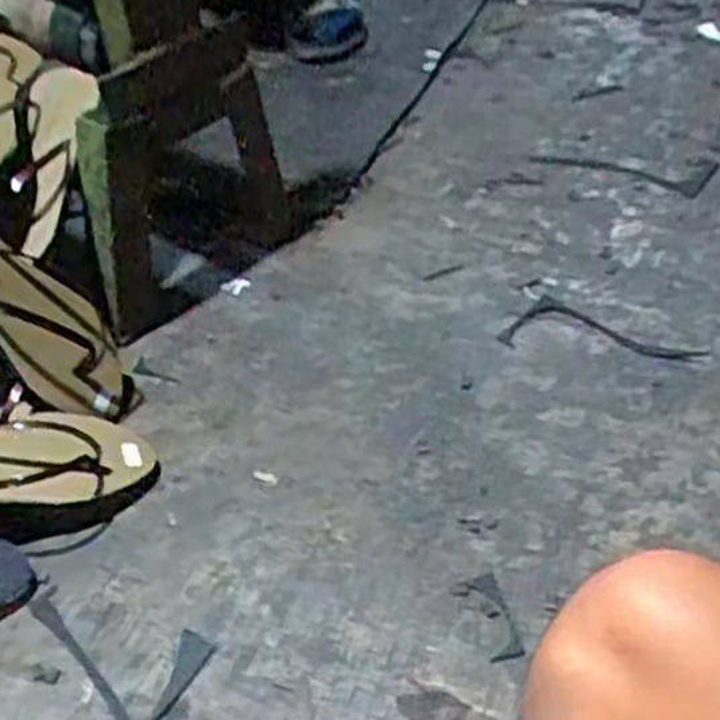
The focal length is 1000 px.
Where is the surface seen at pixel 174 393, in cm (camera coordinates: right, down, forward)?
(-17.0, 3.1, 91.9)

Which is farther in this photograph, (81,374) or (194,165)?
(194,165)

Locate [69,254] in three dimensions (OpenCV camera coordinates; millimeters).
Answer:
(-266, -96, 926)

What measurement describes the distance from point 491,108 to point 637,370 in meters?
0.521

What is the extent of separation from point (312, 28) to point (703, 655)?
1.122 m

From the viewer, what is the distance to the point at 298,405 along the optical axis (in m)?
0.907

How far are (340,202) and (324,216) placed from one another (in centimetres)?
3.3

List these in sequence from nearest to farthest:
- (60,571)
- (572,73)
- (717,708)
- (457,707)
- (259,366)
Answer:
(717,708)
(457,707)
(60,571)
(259,366)
(572,73)

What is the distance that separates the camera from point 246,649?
693 millimetres

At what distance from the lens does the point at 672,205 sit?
3.543 feet

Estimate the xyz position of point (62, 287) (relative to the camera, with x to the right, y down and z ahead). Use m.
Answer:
(-0.255, -0.061, 0.864)

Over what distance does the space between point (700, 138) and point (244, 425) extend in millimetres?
619

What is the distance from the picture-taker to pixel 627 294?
3.196 feet

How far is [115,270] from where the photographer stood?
963mm

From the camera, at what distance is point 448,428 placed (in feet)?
2.837

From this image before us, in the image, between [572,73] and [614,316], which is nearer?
[614,316]

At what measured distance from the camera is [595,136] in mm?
1208

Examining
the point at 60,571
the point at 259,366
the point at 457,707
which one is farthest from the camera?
the point at 259,366

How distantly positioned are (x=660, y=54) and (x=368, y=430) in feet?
2.382

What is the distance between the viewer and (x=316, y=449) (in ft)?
2.795

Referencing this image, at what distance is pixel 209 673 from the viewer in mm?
680

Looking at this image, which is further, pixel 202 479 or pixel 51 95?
pixel 51 95

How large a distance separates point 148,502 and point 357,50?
77.0cm
